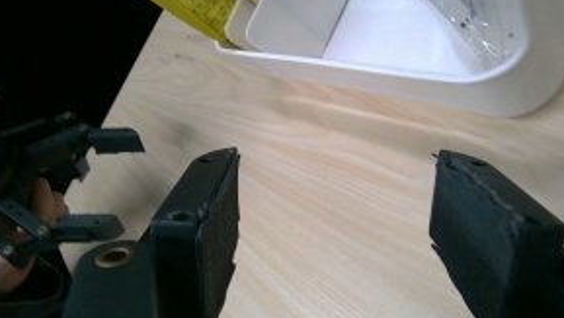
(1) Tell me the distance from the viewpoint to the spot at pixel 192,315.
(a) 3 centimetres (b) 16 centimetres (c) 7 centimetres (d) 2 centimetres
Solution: c
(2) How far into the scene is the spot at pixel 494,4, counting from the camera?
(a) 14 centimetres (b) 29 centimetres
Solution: a
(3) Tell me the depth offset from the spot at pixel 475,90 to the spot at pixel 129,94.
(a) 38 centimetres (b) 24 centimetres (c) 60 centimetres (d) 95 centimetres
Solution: a
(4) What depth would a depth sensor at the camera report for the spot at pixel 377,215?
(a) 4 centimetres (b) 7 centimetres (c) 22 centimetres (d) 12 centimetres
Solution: c
